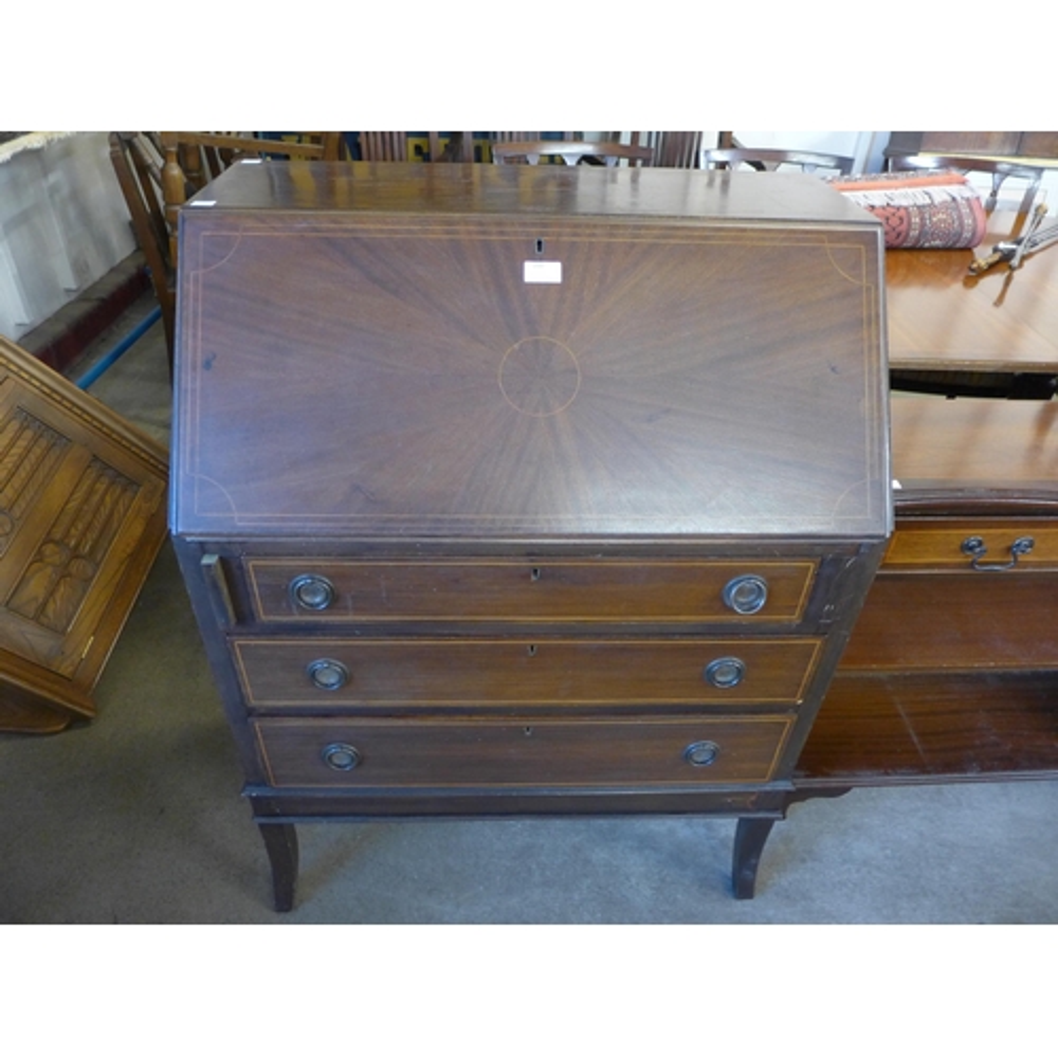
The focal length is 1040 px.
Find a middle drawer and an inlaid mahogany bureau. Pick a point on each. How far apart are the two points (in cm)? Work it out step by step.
Middle drawer: at (523, 671), depth ≈ 124.3 cm
Inlaid mahogany bureau: at (525, 481), depth ≈ 111.4 cm
Difference across the image ≈ 22.2 cm
Depth difference = 124.3 − 111.4 = 12.9 cm
Straight-line distance = √(difference across the image² + depth difference²) = √(22.2² + 12.9²) = 25.7 cm
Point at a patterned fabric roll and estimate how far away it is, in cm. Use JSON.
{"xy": [919, 208], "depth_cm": 180.8}
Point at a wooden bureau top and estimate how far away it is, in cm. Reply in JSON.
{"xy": [527, 354], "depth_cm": 111.8}
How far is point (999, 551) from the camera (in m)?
1.298
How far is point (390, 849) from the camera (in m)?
1.663
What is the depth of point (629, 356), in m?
1.122
